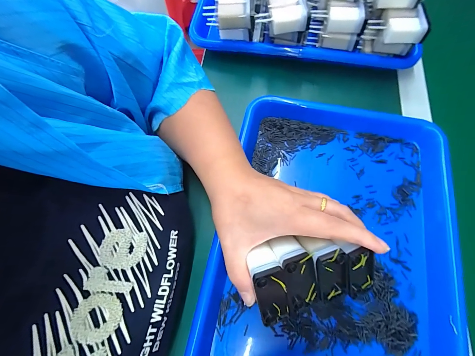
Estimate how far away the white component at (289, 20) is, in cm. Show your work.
Endpoints: (270, 20), (307, 20)
Actual span ≈ 4.8 cm
Span in pixels = 307 - 270 = 37 px
Focal length ≈ 230 px
Distance = focal length * actual span / span in pixels = 230 * 4.8 / 37 = 29.8 cm
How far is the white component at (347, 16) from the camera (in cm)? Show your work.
Endpoints: (325, 18), (365, 18)
Actual span ≈ 5.1 cm
Span in pixels = 365 - 325 = 40 px
Distance = focal length * actual span / span in pixels = 230 * 5.1 / 40 = 29.3 cm
